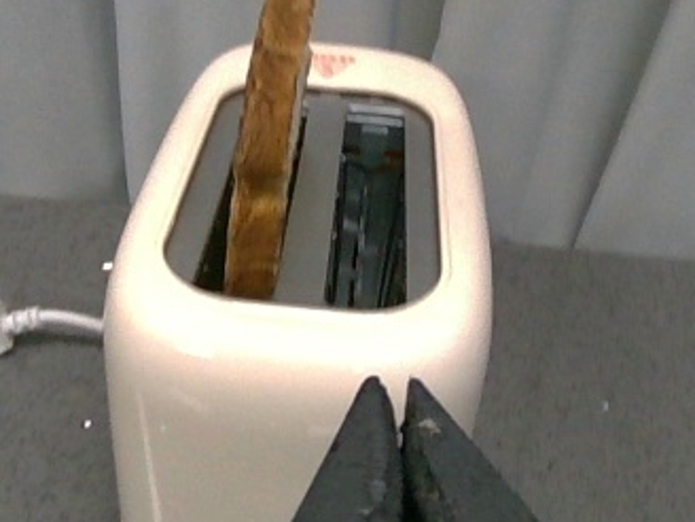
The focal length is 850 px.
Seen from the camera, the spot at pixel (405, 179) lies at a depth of 0.321 m.
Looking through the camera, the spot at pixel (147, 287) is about 0.253 m away.
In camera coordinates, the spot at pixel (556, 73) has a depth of 0.508 m.
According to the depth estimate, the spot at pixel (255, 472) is 0.265 m from the camera.
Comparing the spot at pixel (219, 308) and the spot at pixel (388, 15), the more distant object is the spot at pixel (388, 15).
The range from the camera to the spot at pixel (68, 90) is 0.538 m.
